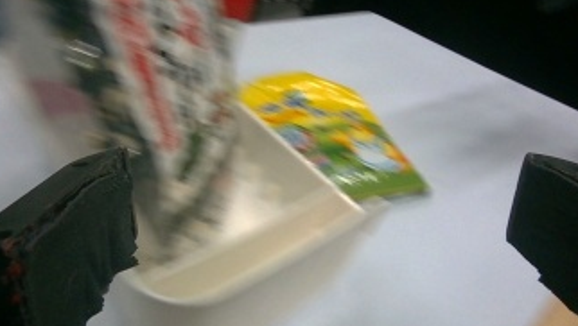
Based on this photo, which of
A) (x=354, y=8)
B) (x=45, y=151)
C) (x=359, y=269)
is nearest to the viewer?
(x=359, y=269)

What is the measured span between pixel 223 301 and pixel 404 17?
3.992 ft

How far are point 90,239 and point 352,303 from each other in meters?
0.207

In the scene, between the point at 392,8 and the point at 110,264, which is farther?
the point at 392,8

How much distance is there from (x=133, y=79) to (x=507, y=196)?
0.350 meters

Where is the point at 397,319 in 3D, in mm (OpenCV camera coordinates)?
(68, 98, 246)

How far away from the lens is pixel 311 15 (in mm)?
1594

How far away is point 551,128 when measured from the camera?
50.2 centimetres

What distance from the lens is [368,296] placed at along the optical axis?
25.6cm

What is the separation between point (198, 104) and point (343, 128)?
185mm

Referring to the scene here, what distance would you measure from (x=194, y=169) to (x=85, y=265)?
14.4 cm

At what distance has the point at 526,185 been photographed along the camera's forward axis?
0.280 feet

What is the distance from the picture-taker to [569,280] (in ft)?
0.252

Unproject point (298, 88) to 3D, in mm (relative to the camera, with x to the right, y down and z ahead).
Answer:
(11, -82, 426)

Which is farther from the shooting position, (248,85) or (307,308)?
(248,85)

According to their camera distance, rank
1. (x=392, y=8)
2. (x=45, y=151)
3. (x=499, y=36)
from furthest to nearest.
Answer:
(x=392, y=8) > (x=499, y=36) > (x=45, y=151)

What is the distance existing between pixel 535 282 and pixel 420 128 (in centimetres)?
19.7

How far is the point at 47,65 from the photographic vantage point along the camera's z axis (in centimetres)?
14.8

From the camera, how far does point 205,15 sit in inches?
8.54

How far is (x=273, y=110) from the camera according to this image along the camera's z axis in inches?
14.78

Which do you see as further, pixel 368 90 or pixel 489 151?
pixel 368 90

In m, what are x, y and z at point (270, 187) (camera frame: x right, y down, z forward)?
(-0.014, 0.018, 0.287)

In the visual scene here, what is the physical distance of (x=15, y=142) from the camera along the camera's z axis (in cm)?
30.1
